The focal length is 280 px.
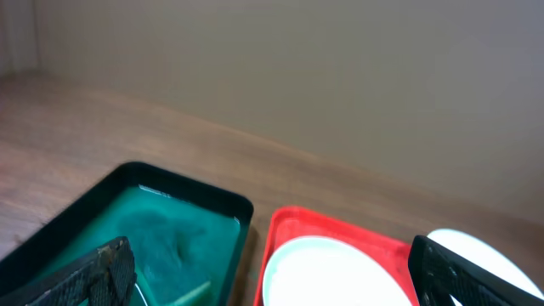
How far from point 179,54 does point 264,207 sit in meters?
0.370

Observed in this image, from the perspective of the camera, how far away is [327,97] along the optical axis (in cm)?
59.1

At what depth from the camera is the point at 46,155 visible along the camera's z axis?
1.288ft

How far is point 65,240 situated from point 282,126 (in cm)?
44.9

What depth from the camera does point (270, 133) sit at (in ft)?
2.113

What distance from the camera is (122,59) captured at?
589 millimetres

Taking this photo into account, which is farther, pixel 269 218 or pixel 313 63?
pixel 313 63

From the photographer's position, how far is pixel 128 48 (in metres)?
0.577

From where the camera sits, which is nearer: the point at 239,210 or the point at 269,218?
the point at 239,210

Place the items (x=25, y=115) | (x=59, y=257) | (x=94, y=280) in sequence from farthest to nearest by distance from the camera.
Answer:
(x=25, y=115)
(x=59, y=257)
(x=94, y=280)

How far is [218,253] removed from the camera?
336mm

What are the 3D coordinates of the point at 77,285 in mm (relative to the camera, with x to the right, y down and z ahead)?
(-50, 33, 69)

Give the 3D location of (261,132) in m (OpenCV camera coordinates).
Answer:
(-0.027, -0.050, 0.645)

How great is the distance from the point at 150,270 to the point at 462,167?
68.6cm

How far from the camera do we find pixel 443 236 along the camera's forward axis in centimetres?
45.0

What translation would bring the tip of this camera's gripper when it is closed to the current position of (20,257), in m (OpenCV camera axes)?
(-0.220, 0.057, 0.144)

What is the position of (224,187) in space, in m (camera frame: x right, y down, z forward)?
(-0.079, 0.055, 0.453)

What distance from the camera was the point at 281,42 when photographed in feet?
1.795

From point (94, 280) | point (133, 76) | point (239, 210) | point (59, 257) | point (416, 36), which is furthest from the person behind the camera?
point (133, 76)

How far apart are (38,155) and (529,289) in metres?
0.741

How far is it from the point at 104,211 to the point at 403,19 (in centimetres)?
57.8

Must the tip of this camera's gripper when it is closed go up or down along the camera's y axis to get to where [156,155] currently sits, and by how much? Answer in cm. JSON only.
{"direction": "up", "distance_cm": 3.1}

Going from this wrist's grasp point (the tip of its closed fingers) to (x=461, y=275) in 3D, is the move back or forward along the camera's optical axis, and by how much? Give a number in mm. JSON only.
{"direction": "back", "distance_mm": 26}

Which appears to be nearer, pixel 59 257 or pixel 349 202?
pixel 59 257

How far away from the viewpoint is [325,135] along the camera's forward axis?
0.634 m

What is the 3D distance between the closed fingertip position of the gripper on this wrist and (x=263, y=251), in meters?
0.285

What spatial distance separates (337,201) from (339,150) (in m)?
0.167
